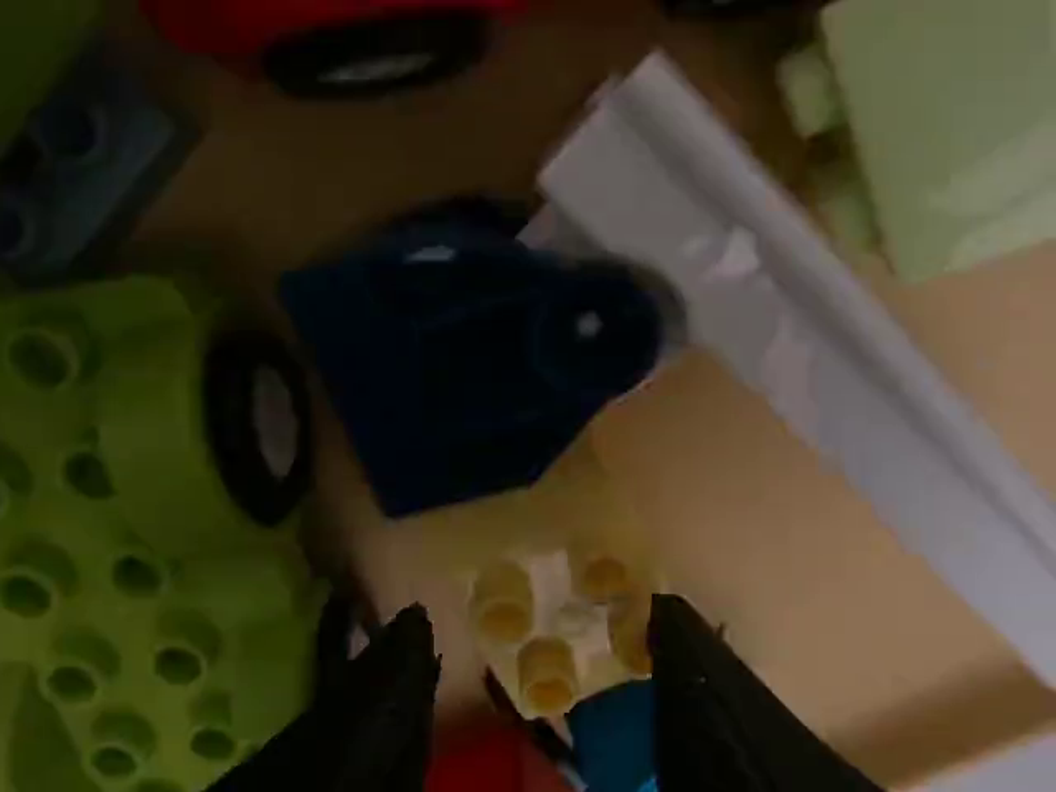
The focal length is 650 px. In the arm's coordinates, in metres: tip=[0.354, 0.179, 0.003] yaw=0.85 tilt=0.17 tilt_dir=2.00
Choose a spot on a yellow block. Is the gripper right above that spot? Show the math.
Yellow block: pixel (578, 624)
Spot straight below the gripper: (542, 615)
Offset right in the image ~ 0.006 m
Offset up in the image ~ -0.002 m
Image right, in the arm's axes = (cos(yaw), sin(yaw)) = (cos(0.85), sin(0.85)) = (0.660, 0.751)
Image up, in the arm's axes = (-sin(yaw), cos(yaw)) = (-0.751, 0.660)
Move = offset right * image right + offset up * image up = 0.006 * (0.660, 0.751) + (-0.002) * (-0.751, 0.660) = (0.005, 0.003) m
Goal = tip + move = (0.354, 0.179) + (0.005, 0.003) = (0.359, 0.182) m
Distance to move = sqrt(0.005**2 + 0.003**2) = 0.006 m
Lined up (within 0.02 m)? 0.006 < 0.02, so yes
